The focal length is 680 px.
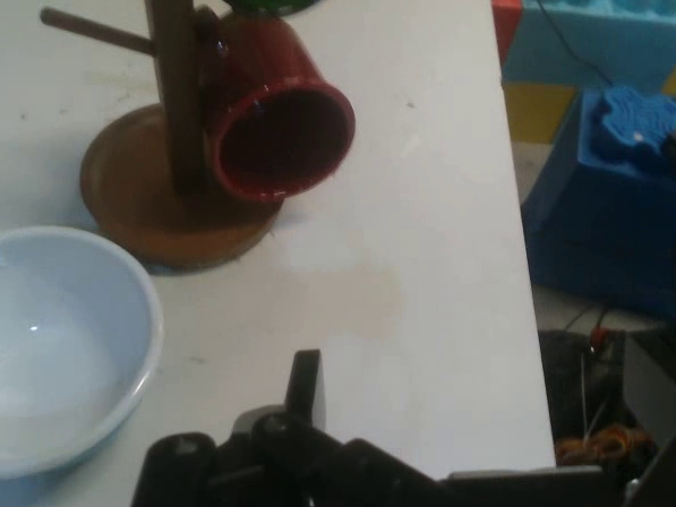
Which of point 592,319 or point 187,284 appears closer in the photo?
point 187,284

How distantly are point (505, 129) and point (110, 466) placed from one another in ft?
1.35

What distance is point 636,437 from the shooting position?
2.299 feet

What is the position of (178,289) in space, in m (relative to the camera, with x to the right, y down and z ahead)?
(-0.111, 0.025, 0.481)

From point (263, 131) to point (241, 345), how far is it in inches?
6.37

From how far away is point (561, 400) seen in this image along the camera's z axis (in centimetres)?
83.7

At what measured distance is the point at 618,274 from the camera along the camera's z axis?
1082mm

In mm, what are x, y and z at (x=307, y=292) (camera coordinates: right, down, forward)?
(-22, 28, 489)

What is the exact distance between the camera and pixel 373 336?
0.47 m

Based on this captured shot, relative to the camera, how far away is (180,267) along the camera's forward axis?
489 millimetres

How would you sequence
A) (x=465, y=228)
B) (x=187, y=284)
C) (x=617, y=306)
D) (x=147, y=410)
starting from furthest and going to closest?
(x=617, y=306)
(x=465, y=228)
(x=187, y=284)
(x=147, y=410)

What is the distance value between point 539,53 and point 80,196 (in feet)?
2.94

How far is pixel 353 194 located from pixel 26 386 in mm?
267

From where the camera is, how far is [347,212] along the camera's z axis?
53.2cm

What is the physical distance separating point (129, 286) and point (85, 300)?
0.06 meters

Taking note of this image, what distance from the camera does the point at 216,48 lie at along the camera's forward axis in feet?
1.35

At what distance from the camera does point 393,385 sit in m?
0.46

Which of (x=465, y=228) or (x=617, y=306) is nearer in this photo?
(x=465, y=228)

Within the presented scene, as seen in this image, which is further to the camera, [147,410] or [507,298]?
[507,298]

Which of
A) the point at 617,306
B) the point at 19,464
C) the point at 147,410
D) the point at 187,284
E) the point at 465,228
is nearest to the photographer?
the point at 19,464

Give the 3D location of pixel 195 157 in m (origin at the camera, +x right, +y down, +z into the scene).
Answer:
(-0.100, -0.067, 0.481)

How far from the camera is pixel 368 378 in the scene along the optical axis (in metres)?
0.46

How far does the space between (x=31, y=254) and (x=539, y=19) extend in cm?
94.1
